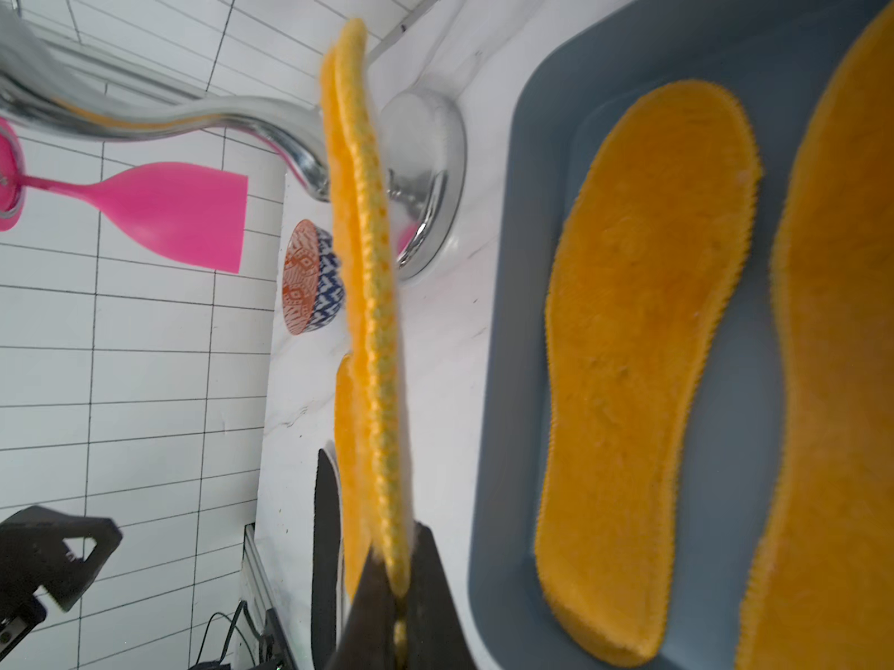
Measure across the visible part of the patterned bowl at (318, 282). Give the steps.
Physical size ≈ 11.8 cm
Opposite edges: (303, 220), (317, 328)
Apparent size = sqrt((317 - 303)^2 + (328 - 220)^2) = 109 px
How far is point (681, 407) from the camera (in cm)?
14.9
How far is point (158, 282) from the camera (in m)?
0.647
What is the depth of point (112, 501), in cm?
64.2
